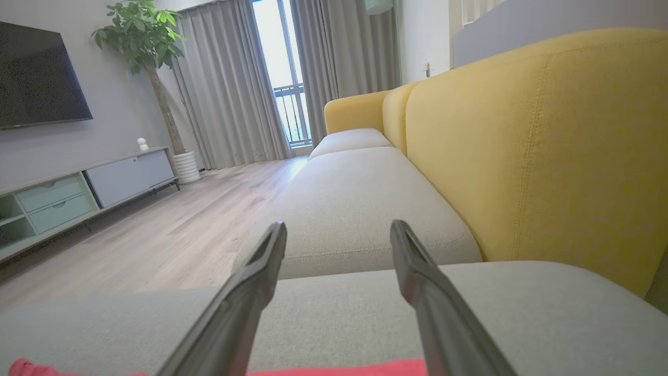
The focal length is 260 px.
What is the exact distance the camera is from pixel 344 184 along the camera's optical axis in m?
0.865

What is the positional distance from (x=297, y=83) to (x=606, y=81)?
11.774 ft

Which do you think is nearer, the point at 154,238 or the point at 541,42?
the point at 541,42

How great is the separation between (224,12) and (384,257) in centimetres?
389.3

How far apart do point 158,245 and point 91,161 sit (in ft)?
4.784

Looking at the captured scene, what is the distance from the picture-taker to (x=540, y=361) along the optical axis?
0.227 m

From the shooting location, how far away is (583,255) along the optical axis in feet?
1.432

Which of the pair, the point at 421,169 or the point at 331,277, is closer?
the point at 331,277

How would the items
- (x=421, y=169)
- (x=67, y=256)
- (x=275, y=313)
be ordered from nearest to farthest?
1. (x=275, y=313)
2. (x=421, y=169)
3. (x=67, y=256)

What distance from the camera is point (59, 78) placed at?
195.2cm

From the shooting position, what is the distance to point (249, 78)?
3.345 metres

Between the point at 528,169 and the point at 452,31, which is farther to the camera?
the point at 452,31

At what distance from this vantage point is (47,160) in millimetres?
1889

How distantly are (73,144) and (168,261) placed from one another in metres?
1.761

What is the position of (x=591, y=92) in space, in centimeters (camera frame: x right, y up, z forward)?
(36.8, 16.8, 35.0)

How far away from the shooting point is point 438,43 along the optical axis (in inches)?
64.02

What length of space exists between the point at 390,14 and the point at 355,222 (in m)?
3.370

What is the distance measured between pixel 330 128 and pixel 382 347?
2.638 metres

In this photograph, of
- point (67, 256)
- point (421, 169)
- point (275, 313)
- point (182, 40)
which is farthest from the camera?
point (182, 40)

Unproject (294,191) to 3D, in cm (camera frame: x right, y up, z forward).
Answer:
(-13.9, 6.2, 89.3)

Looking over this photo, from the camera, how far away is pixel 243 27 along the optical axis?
313.1 centimetres

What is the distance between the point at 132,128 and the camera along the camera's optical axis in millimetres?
2691

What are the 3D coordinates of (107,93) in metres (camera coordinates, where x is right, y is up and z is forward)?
(-2.237, 1.147, 2.442)
